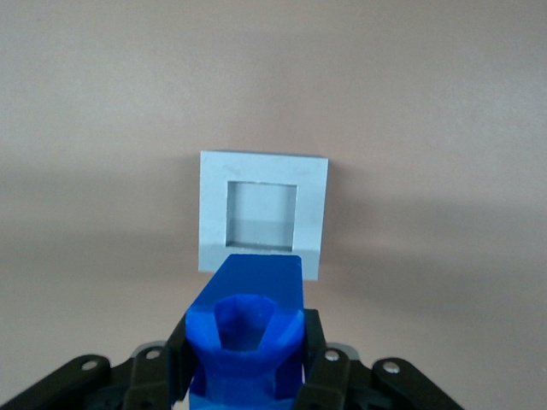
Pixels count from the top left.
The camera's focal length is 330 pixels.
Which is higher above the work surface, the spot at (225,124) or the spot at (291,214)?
spot at (291,214)
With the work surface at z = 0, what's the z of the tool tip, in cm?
16.9
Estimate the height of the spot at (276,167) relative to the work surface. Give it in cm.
8.1
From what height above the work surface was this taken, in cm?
31.1
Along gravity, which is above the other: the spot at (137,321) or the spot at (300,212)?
spot at (300,212)
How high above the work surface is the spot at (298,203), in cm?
8.0
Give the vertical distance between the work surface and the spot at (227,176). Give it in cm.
8.1
